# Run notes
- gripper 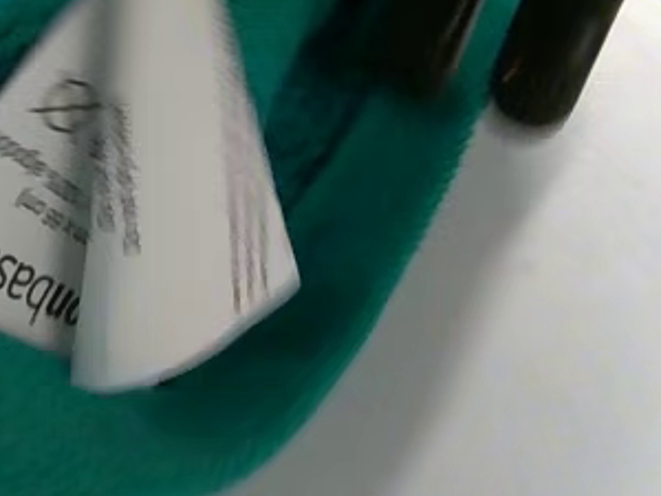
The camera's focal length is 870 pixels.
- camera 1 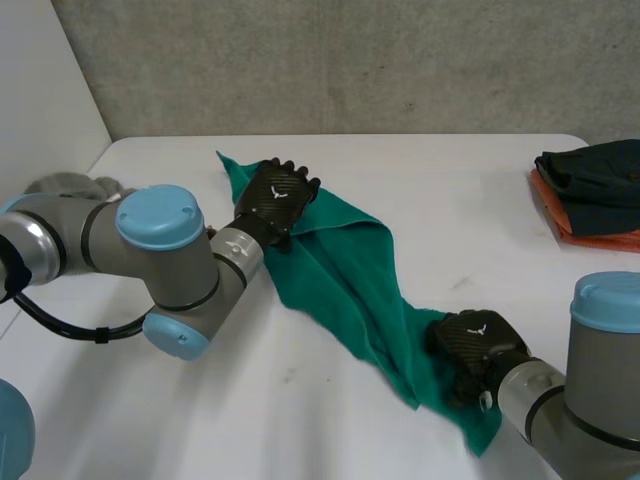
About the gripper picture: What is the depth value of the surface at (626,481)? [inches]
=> 5.3 inches
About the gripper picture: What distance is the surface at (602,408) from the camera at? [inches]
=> 5.6 inches
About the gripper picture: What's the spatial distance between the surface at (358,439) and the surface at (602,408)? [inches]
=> 1.7 inches
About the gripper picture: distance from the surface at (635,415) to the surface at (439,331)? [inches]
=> 1.3 inches
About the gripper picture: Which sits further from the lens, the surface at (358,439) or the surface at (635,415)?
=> the surface at (635,415)
